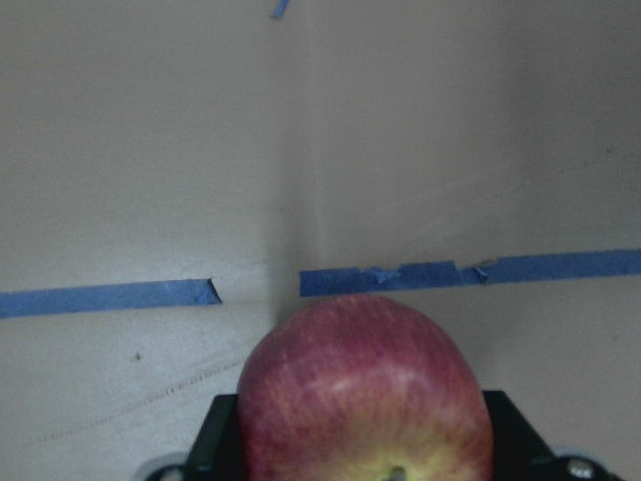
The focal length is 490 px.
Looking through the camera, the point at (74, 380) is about 19.3 cm away.
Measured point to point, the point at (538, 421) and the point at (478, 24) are 15.2 cm apart.
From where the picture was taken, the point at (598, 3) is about 17.8 cm away.
